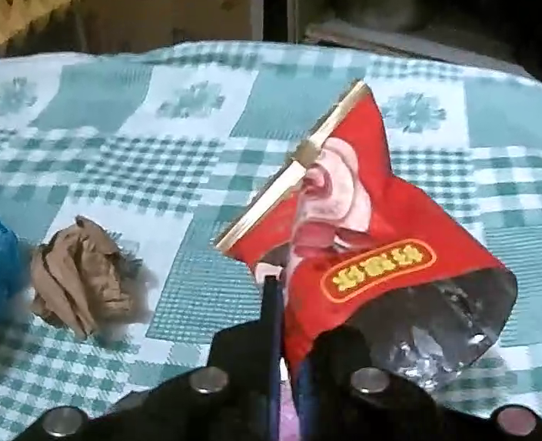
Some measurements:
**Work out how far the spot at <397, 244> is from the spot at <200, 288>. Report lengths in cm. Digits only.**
12

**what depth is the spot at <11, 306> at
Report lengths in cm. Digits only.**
21

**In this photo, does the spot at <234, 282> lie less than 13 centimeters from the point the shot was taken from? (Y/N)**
N

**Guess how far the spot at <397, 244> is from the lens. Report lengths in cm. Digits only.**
12

